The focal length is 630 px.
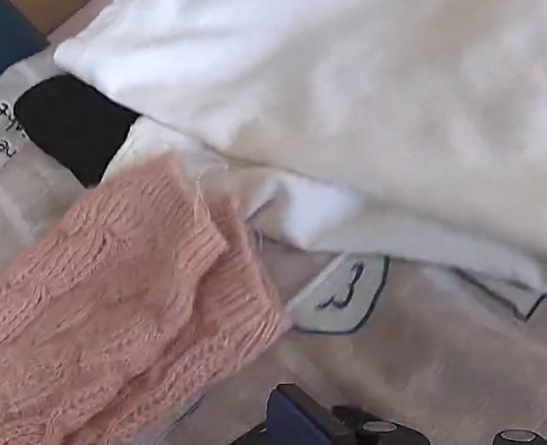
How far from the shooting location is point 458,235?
6.69 inches

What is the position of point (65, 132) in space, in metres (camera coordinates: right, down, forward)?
(-0.088, -0.039, 0.259)

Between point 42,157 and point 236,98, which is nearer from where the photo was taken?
point 236,98

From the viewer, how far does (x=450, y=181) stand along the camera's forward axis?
0.573 ft

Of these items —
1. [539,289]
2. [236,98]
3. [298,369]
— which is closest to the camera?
[539,289]

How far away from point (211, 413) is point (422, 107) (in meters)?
0.11

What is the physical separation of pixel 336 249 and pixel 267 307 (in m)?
0.03

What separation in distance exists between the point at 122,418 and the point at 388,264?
8.5 cm

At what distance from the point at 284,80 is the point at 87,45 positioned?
9.1 cm

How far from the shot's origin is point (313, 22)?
235mm

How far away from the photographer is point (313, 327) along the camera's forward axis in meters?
0.18

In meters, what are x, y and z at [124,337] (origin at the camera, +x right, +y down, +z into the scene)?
(-0.038, 0.030, 0.159)

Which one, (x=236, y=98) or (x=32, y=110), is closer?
(x=236, y=98)

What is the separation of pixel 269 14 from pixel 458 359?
15.3cm

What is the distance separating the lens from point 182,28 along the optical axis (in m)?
0.26

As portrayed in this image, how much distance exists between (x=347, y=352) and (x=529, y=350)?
1.99 inches

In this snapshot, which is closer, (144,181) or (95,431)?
(95,431)

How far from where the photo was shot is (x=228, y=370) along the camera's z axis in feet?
0.55

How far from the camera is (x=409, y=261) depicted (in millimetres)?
178

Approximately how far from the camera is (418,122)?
190 mm

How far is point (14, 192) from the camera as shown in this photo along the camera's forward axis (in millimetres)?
264

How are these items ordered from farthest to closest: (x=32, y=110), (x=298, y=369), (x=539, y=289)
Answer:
(x=32, y=110), (x=298, y=369), (x=539, y=289)

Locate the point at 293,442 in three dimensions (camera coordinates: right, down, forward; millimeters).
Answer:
(5, 40, 114)
